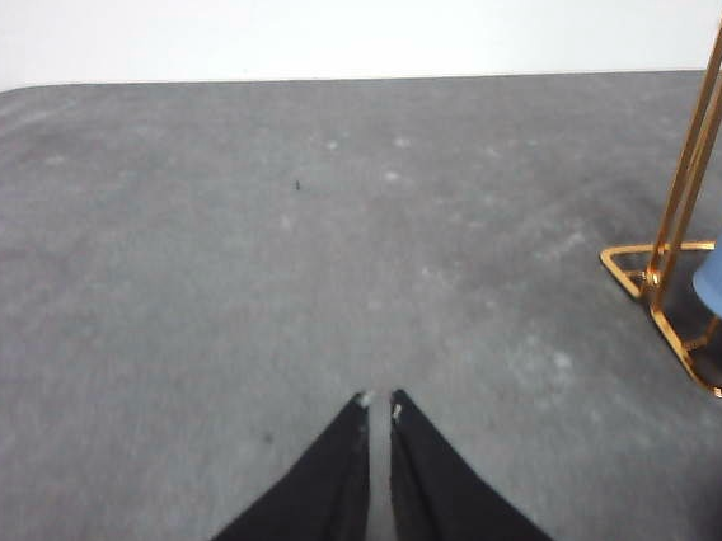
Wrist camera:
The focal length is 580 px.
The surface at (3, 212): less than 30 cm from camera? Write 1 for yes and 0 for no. 0
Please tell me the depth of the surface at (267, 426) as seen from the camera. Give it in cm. 26.4 cm
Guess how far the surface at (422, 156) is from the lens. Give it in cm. 50.8 cm
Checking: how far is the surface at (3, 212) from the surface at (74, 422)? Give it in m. 0.240 m
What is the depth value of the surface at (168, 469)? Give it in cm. 24.7 cm
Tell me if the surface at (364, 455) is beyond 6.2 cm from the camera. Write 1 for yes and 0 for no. 1
